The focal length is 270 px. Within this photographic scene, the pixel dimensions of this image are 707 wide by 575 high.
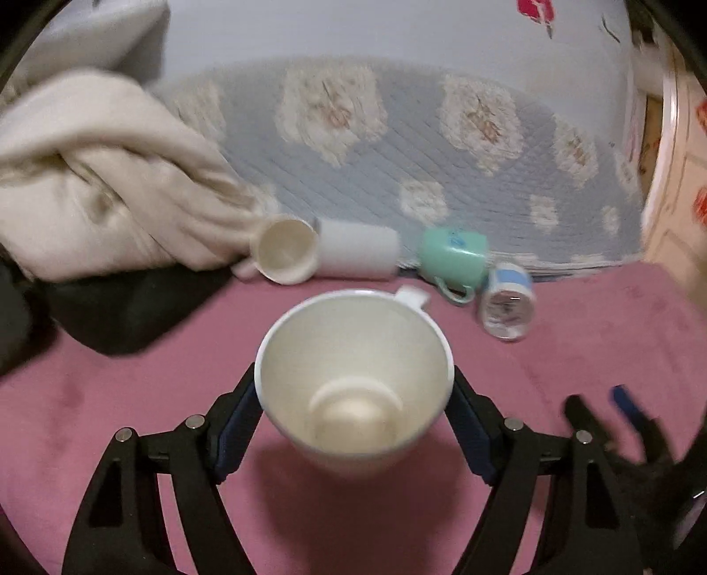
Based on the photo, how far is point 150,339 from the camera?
0.228 m

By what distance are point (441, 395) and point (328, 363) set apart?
0.060 metres

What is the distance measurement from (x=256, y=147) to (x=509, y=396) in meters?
0.524

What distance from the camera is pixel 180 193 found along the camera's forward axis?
0.236 m

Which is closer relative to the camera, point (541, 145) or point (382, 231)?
point (382, 231)

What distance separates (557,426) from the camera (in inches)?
8.18

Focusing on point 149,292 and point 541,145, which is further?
point 541,145

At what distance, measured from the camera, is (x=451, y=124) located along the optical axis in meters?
0.403

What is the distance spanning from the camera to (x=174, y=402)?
186mm

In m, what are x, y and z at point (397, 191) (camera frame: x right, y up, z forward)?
(0.080, 0.182, 0.445)

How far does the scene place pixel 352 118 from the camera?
39.8cm

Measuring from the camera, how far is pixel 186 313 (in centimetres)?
26.6

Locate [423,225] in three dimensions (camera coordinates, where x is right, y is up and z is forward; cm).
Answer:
(12.5, 12.3, 45.1)

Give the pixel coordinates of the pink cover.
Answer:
[597, 336]

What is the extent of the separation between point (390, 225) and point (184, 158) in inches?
13.19

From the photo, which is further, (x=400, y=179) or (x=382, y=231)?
(x=400, y=179)

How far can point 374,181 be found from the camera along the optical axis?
44.0 cm

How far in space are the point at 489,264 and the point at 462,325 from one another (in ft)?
0.390
